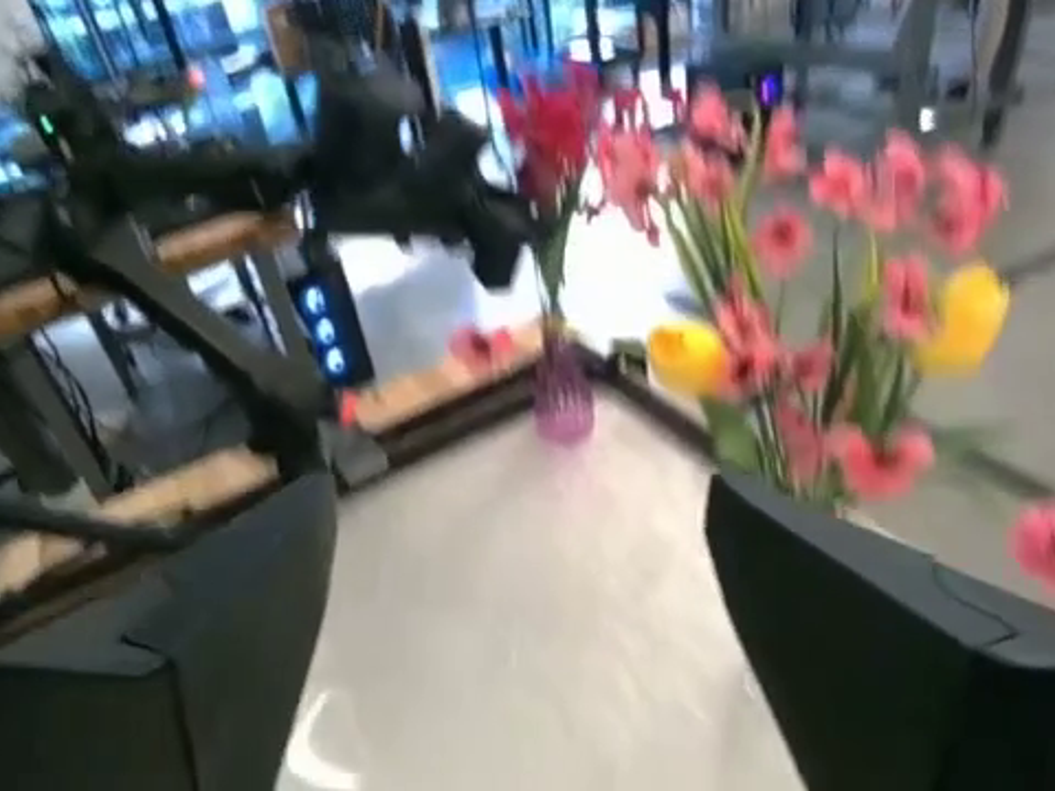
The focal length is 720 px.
Euclidean the yellow bud flower at (974, 297)–the purple vase at (565, 405):
20 inches.
depth at the purple vase:
31 inches.
distance from camera to the yellow bud flower at (974, 297):
12 inches.
the purple vase span:
5 inches.
